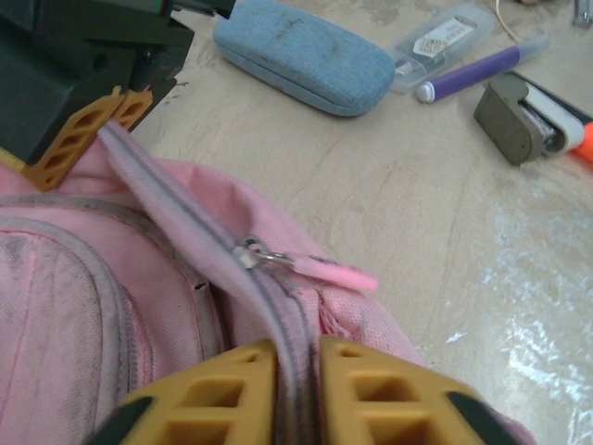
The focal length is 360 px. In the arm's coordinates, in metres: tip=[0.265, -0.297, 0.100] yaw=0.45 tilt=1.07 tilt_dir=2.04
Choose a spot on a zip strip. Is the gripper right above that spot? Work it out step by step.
Zip strip: pixel (170, 204)
Spot straight below the gripper: (295, 352)
Offset right in the picture ≈ -0.037 m
Offset up in the picture ≈ 0.040 m
Picture right, in the arm's axes = (cos(yaw), sin(yaw)) = (cos(0.45), sin(0.45)) = (0.900, 0.435)
Picture up, in the arm's axes = (-sin(yaw), cos(yaw)) = (-0.435, 0.900)
Move = offset right · picture right + offset up · picture up = -0.037 · (0.900, 0.435) + 0.040 · (-0.435, 0.900) = (-0.051, 0.020) m
Goal = tip + move = (0.265, -0.297) + (-0.051, 0.020) = (0.214, -0.277) m
Distance to move = √((-0.051)² + 0.020²) = 0.055 m
Lined up (within 0.02 m)? 0.055 ≥ 0.02, so no
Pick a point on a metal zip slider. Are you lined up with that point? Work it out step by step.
Metal zip slider: pixel (252, 250)
Spot straight below the gripper: (295, 352)
Offset right in the picture ≈ -0.011 m
Offset up in the picture ≈ 0.025 m
Picture right, in the arm's axes = (cos(yaw), sin(yaw)) = (cos(0.45), sin(0.45)) = (0.900, 0.435)
Picture up, in the arm's axes = (-sin(yaw), cos(yaw)) = (-0.435, 0.900)
Move = offset right · picture right + offset up · picture up = -0.011 · (0.900, 0.435) + 0.025 · (-0.435, 0.900) = (-0.021, 0.018) m
Goal = tip + move = (0.265, -0.297) + (-0.021, 0.018) = (0.244, -0.279) m
Distance to move = √((-0.021)² + 0.018²) = 0.028 m
Lined up (within 0.02 m)? 0.028 ≥ 0.02, so no
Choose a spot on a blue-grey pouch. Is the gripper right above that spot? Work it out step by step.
Blue-grey pouch: pixel (324, 65)
Spot straight below the gripper: (295, 352)
Offset right in the picture ≈ 0.020 m
Offset up in the picture ≈ 0.209 m
Picture right, in the arm's axes = (cos(yaw), sin(yaw)) = (cos(0.45), sin(0.45)) = (0.900, 0.435)
Picture up, in the arm's axes = (-sin(yaw), cos(yaw)) = (-0.435, 0.900)
Move = offset right · picture right + offset up · picture up = 0.020 · (0.900, 0.435) + 0.209 · (-0.435, 0.900) = (-0.073, 0.197) m
Goal = tip + move = (0.265, -0.297) + (-0.073, 0.197) = (0.192, -0.100) m
Distance to move = √((-0.073)² + 0.197²) = 0.210 m
Lined up (within 0.02 m)? 0.210 ≥ 0.02, so no
